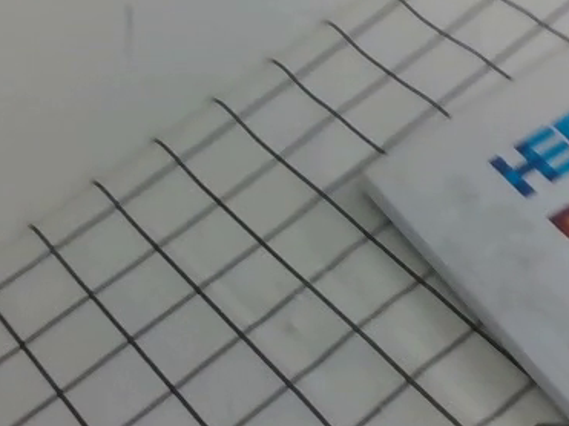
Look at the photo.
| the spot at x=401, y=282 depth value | 55 centimeters. |
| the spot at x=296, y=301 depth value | 54 centimeters. |
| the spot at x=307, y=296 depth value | 54 centimeters. |
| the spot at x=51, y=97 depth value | 53 centimeters. |
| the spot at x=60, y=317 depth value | 55 centimeters. |
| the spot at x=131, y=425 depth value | 50 centimeters. |
